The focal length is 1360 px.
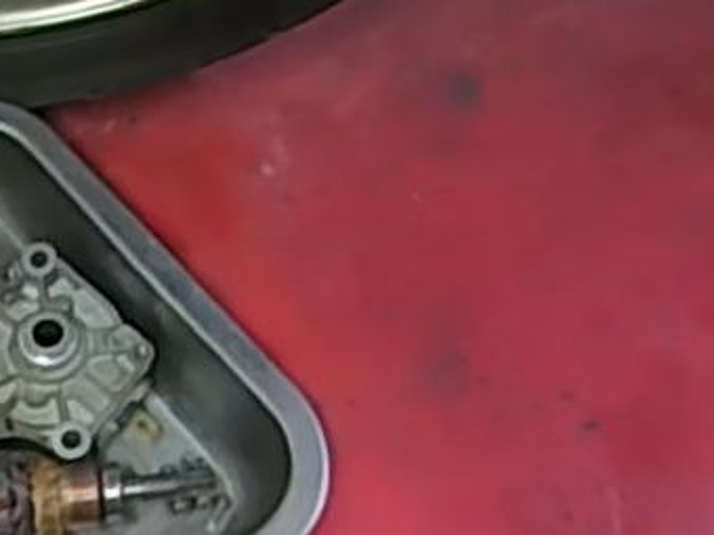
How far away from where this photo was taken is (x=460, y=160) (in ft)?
1.903

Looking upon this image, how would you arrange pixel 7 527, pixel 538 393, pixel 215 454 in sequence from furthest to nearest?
pixel 538 393
pixel 215 454
pixel 7 527

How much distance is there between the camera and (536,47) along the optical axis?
0.605 metres

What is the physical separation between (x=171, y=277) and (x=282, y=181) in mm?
94

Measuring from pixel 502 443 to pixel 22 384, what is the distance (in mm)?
181

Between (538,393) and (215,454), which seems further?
(538,393)

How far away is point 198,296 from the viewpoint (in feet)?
1.561

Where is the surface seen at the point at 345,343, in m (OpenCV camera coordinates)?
(-0.005, 0.029, 0.528)

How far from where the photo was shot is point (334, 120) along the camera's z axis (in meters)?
0.572

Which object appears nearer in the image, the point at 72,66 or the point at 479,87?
the point at 72,66

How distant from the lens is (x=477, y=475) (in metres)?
0.516

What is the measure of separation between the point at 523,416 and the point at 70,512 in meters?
0.181

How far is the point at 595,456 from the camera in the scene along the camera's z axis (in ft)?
1.735

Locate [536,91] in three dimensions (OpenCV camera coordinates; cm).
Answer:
(7.8, -7.7, 59.7)

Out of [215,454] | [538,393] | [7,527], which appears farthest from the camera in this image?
[538,393]

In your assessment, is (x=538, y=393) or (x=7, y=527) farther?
(x=538, y=393)

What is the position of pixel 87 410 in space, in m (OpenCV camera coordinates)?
(-0.094, 0.050, 0.472)

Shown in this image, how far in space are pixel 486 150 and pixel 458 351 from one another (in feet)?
0.310

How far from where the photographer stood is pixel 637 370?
55.3cm

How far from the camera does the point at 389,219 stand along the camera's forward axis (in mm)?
558

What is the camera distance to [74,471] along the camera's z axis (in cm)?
45.4

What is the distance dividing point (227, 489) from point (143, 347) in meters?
0.059

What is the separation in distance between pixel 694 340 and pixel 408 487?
0.138 m
